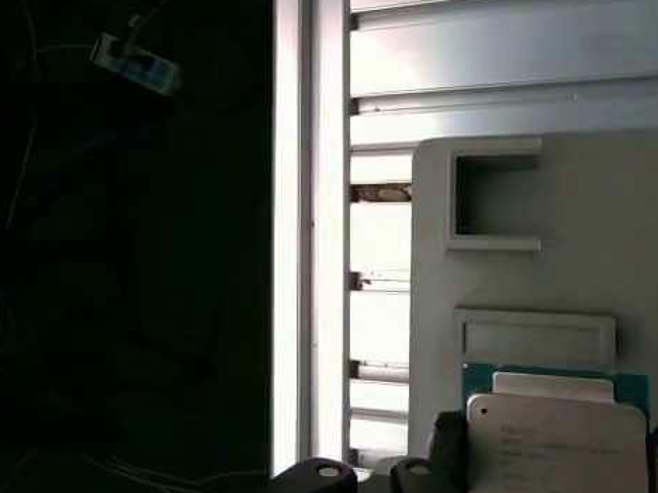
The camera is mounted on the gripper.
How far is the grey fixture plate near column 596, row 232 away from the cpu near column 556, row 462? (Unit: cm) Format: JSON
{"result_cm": 9.0}
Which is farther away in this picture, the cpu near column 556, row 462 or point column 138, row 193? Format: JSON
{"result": "point column 138, row 193"}
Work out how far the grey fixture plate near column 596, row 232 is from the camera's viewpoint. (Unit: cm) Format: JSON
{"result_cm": 21.1}
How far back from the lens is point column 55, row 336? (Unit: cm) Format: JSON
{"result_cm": 122.4}
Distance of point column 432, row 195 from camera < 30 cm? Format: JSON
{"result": true}
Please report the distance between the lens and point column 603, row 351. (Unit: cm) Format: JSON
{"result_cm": 20.8}
